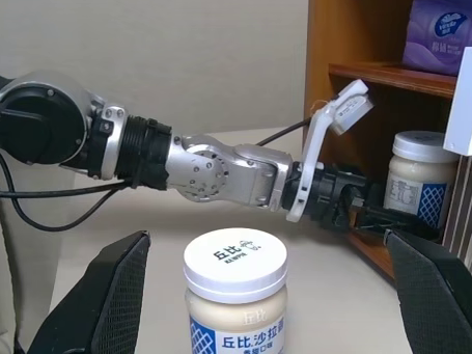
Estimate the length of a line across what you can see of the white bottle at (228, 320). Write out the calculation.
True size ≈ 4.8 cm
Endpoints: (190, 320), (283, 320)
Size in pixels = 283 − 190 = 93 px
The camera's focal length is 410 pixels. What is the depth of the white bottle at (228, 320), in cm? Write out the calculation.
Distance from the camera = focal length × true size / size in pixels = 410 × 4.8 / 93 = 21.2 cm
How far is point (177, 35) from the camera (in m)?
0.859
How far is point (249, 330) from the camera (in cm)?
20.1
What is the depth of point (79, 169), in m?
0.329
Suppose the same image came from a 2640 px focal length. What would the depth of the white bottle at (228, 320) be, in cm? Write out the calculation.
Distance from the camera = focal length × true size / size in pixels = 2640 × 4.8 / 93 = 136.3 cm
